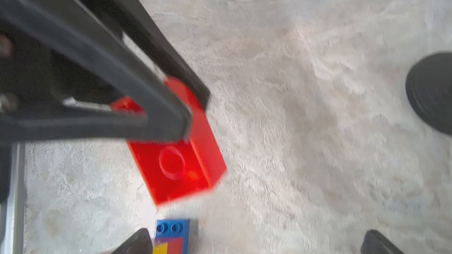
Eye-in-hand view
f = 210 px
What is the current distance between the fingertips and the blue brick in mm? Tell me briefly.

My estimate: 177 millimetres.

